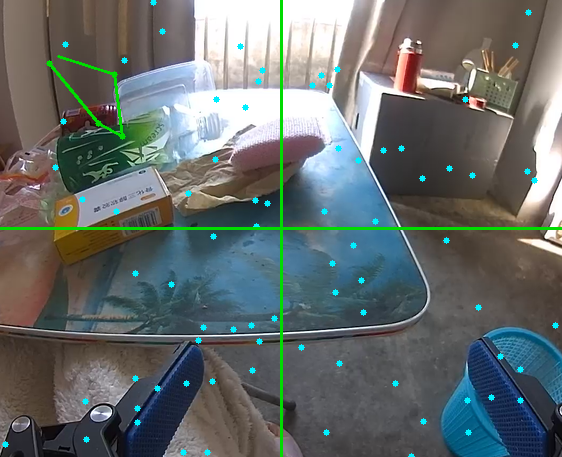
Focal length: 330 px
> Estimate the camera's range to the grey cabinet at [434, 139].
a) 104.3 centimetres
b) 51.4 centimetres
a
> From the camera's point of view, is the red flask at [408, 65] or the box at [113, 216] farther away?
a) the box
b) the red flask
b
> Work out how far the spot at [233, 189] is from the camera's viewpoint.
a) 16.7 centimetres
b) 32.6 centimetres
b
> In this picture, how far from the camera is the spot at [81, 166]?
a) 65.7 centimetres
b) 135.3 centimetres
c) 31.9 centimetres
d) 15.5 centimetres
c
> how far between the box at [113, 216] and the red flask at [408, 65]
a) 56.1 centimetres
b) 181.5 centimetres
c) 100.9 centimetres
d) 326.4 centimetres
c
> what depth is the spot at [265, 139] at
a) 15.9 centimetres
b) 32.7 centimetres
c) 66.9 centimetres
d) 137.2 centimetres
b
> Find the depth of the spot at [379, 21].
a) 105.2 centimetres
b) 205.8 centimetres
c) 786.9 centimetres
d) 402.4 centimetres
a
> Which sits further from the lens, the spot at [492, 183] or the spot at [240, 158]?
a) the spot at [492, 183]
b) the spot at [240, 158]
a
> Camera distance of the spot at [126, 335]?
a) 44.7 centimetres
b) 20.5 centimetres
b
